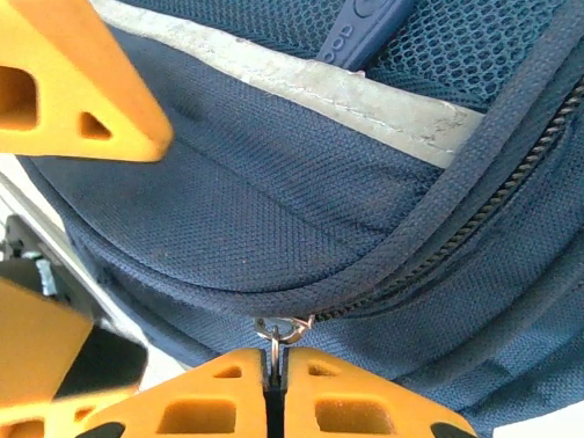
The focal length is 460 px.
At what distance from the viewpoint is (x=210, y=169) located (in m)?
0.109

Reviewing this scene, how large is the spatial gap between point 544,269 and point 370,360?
1.79 inches

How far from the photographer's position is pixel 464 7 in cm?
9.0

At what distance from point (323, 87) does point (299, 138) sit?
1.2 cm

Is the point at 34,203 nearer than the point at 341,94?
No

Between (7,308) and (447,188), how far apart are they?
0.397ft

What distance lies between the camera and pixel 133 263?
0.098 m

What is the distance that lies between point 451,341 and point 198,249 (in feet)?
0.213

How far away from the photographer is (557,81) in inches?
3.14

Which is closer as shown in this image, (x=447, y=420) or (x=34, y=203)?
(x=447, y=420)

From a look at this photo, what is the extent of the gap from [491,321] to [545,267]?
0.69 inches

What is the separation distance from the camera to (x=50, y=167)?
0.120m

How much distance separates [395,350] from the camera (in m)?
0.115

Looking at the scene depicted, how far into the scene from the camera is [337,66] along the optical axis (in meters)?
0.099

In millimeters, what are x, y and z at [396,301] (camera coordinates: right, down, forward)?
(24, 19, 105)

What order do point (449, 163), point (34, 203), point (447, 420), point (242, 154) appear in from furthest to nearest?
1. point (34, 203)
2. point (242, 154)
3. point (449, 163)
4. point (447, 420)

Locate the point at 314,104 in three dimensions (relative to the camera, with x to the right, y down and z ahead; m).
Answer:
(0.005, -0.025, 0.100)

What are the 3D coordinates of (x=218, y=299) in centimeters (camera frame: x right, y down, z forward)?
(-1.5, 1.6, 9.2)

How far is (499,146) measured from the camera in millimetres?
80

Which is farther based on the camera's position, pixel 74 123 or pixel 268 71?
pixel 268 71

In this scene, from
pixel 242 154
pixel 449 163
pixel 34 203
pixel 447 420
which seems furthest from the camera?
pixel 34 203

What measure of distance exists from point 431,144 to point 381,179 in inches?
0.45

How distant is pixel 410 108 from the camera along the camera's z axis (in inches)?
3.56
